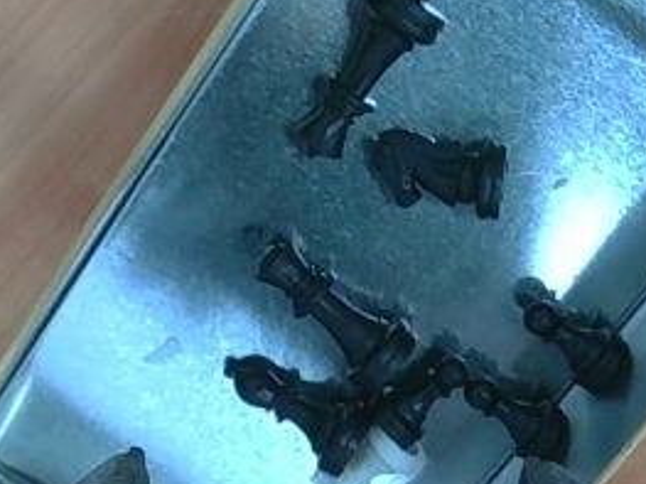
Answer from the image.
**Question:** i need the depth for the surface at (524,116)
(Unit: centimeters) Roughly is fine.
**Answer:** 25 centimeters.

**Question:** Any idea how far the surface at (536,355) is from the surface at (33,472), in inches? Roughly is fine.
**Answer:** 5 inches.

